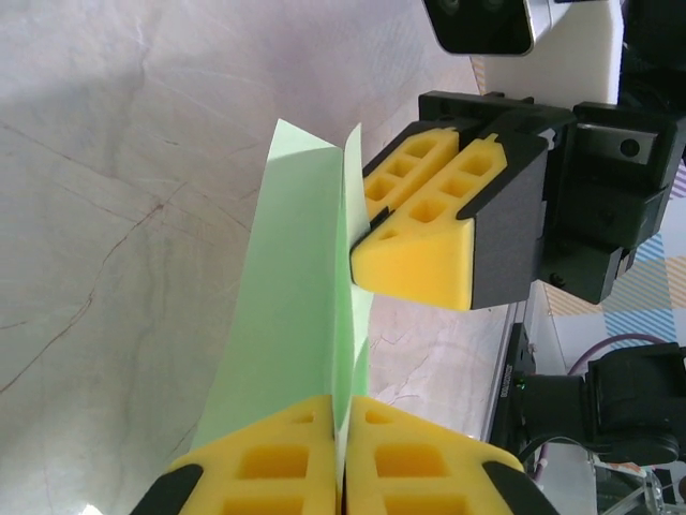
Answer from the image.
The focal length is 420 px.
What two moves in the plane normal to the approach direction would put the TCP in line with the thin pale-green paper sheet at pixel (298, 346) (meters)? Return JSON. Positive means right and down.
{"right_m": -0.011, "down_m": -0.001}

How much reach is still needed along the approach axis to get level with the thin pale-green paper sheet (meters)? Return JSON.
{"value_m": 0.025}

